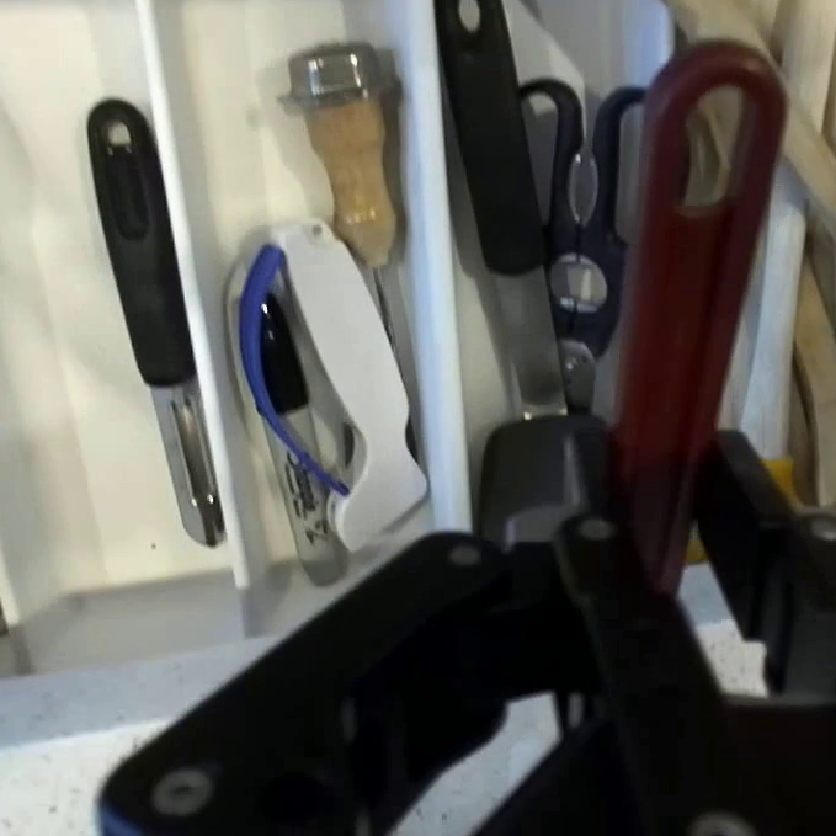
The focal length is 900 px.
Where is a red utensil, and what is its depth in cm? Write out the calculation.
Pixel: (695, 305)
Edges: (626, 307), (738, 319)
Apparent size = √((738 - 626)² + (319 - 307)²) = 113 px
True size ≈ 1.8 cm
Distance from the camera = focal length · true size / apparent size = 900 · 1.8 / 113 = 14.3 cm
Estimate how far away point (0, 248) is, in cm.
36.0
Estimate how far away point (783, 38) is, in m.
0.375
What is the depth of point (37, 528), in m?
0.385
